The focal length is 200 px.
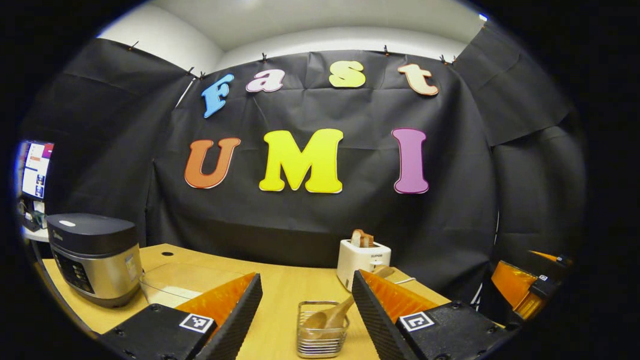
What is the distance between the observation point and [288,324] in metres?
0.271

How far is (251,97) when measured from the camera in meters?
0.854

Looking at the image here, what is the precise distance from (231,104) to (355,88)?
638 millimetres

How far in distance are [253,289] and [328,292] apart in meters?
0.453

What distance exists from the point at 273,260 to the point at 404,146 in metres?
0.731

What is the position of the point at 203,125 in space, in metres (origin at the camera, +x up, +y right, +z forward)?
(0.352, -0.626, 0.861)

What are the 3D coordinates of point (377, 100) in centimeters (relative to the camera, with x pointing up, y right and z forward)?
(40.1, 25.4, 74.2)

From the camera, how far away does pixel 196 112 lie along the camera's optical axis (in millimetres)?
885

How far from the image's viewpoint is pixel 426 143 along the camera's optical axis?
0.667 m

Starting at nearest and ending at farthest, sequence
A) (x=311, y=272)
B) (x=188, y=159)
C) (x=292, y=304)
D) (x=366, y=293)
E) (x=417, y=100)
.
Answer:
(x=366, y=293) → (x=292, y=304) → (x=311, y=272) → (x=417, y=100) → (x=188, y=159)

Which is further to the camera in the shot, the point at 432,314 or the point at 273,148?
the point at 273,148

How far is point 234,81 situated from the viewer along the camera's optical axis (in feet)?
2.953

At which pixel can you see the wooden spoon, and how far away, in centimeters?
(331,317), 19.8 centimeters

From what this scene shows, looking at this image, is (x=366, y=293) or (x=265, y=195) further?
(x=265, y=195)

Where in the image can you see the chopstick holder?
[321,338]

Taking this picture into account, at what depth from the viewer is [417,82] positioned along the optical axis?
71.5 cm

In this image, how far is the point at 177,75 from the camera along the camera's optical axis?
0.801m

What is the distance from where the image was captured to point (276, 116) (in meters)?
0.801

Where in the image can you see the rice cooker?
(94, 256)

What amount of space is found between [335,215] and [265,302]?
41.8 centimetres
